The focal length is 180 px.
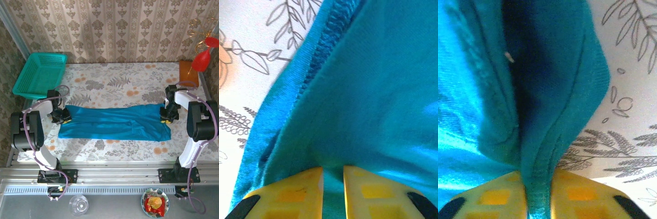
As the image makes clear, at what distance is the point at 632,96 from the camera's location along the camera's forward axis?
6.8cm

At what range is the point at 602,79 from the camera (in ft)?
0.21

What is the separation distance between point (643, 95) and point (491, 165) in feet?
0.24

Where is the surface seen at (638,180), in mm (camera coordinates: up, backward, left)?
(-36, -93, -46)

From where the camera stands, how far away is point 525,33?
2.27 inches

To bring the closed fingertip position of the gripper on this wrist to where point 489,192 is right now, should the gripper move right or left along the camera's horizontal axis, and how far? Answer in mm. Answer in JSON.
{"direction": "left", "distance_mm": 18}

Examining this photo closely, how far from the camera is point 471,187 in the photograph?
94mm

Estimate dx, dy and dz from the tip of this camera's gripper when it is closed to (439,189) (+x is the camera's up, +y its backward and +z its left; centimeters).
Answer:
(-1.0, -0.4, 5.7)

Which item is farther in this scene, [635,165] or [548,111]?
[635,165]

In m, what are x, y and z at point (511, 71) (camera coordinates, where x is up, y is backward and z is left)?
(0.014, -0.064, 0.013)

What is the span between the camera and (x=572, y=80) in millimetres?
61

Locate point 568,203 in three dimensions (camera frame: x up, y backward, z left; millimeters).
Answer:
(-32, -60, -7)

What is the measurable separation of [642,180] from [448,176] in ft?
0.33

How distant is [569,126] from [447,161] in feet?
0.21

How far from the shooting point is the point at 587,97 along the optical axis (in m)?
0.07

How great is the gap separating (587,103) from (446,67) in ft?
0.17

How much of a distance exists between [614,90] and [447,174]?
0.296ft

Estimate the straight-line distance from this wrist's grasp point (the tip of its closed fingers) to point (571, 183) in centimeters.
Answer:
2.5

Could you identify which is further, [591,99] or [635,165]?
[635,165]

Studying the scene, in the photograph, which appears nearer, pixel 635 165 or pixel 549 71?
pixel 549 71

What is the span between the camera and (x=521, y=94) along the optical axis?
6.7cm

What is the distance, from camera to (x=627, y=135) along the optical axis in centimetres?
7.8

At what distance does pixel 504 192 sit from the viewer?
69 millimetres

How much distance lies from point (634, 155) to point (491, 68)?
0.07 metres
